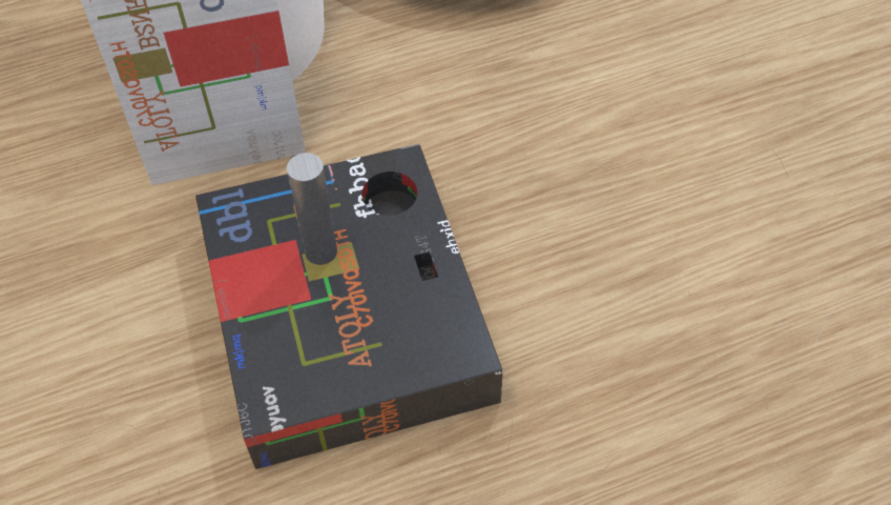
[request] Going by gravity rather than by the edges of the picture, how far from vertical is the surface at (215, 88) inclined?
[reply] 0°.
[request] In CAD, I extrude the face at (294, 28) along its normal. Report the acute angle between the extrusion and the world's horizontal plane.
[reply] 3°.
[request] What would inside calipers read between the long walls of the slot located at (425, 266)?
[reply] 0.7 cm.
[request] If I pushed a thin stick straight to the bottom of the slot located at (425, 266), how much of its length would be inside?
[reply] 1.0 cm.
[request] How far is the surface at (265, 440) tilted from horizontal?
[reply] 90°.
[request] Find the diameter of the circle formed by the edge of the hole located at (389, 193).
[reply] 2.5 cm.
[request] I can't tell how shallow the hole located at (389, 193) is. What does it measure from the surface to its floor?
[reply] 1.4 cm.
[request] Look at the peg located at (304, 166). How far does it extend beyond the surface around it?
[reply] 5.6 cm.
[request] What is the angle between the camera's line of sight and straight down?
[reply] 35°.
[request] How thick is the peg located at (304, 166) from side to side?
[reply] 1.4 cm.
